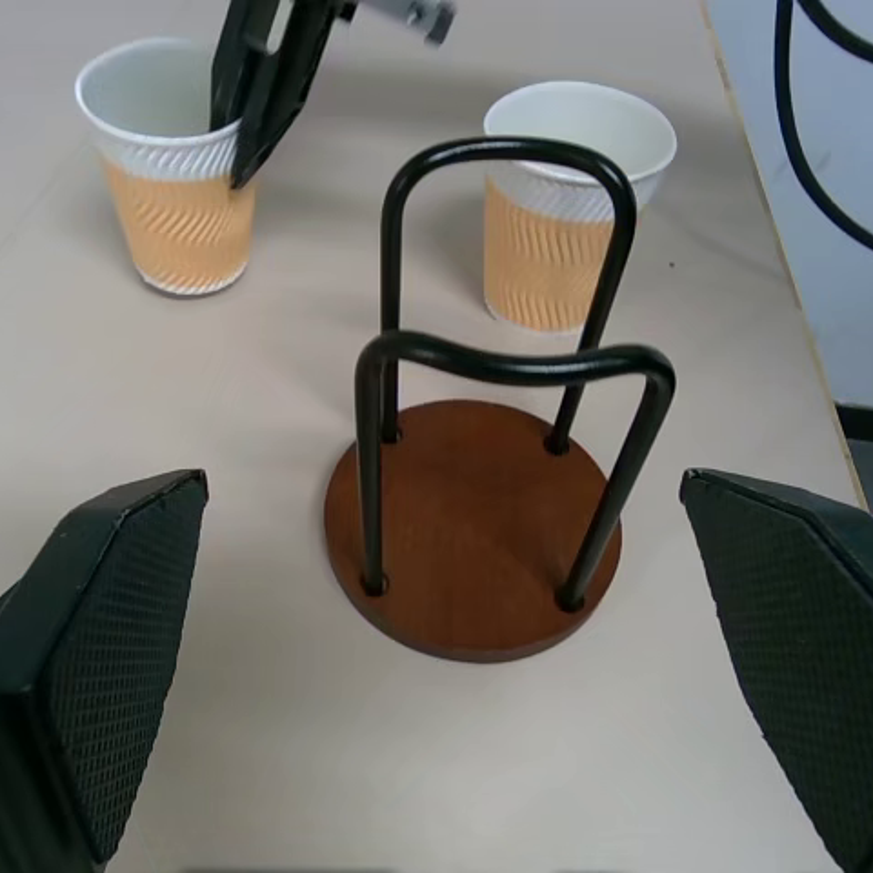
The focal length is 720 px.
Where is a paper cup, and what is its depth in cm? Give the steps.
Pixel: (144, 91)
Edge pixels: (134, 43), (219, 287)
Apparent size = sqrt((219 - 134)^2 + (287 - 43)^2) = 258 px
True size ≈ 10.8 cm
Depth = focal length * true size / apparent size = 720 * 10.8 / 258 = 30.1 cm
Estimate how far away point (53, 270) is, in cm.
35.4
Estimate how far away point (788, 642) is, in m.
0.078
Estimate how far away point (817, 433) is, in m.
0.289
